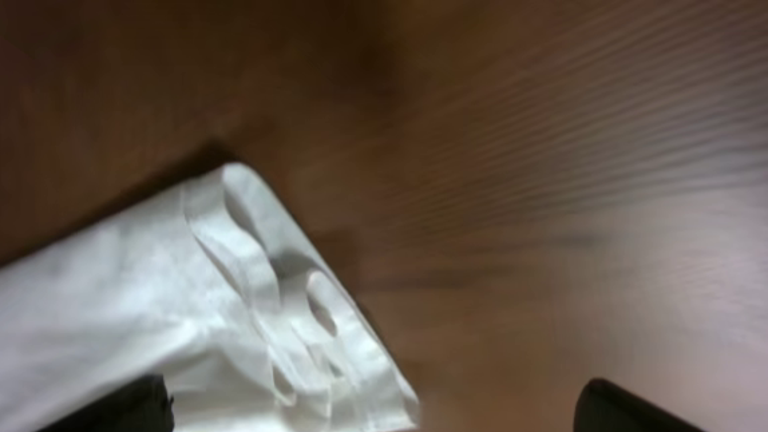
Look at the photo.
lateral offset of the white fabric seen at 187,293 from the gripper fingers?
9.1 centimeters left
What is the remaining forward travel for the fingers to reach the white fabric seen at 187,293?
10.9 centimeters
